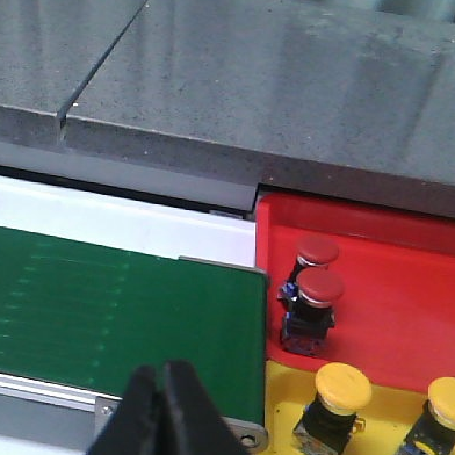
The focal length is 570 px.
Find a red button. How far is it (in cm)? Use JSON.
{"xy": [322, 286], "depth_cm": 46.2}
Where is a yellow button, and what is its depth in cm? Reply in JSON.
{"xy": [342, 387], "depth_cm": 38.4}
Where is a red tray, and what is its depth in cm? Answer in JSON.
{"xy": [435, 305], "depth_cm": 57.1}
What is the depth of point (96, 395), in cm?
37.2
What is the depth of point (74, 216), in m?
0.632
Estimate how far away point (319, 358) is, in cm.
50.1
